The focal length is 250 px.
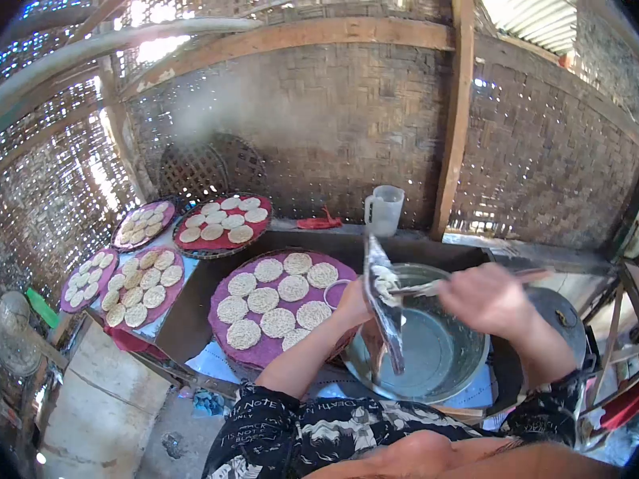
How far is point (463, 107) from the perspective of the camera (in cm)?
53.1

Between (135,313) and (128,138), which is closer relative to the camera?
(135,313)

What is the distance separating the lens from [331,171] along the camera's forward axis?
0.870 m

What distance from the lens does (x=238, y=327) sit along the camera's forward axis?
0.534 metres

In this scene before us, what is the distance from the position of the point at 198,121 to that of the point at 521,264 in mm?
1469

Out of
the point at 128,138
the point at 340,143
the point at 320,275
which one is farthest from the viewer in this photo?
the point at 128,138

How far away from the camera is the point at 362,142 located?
2.522ft

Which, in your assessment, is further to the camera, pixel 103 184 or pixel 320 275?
pixel 103 184

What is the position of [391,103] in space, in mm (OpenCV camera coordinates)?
(222, -422, 652)

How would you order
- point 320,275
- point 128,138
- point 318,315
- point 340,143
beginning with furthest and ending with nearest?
point 128,138
point 340,143
point 320,275
point 318,315

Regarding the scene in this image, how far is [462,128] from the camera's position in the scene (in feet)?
1.882

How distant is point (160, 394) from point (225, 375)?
3.338 feet

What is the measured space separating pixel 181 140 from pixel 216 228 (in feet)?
1.623

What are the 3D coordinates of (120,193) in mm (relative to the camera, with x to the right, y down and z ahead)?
(-1083, -248, 989)

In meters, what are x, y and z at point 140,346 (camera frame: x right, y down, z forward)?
(-0.625, 0.371, 0.623)

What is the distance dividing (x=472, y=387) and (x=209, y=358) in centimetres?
81.7

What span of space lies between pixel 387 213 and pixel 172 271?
2.475ft

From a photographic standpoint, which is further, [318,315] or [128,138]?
[128,138]

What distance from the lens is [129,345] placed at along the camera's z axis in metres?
0.627

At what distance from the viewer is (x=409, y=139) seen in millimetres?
722

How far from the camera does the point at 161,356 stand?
62.8cm

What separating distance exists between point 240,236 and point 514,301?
716 mm

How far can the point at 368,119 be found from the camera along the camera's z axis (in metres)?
0.706
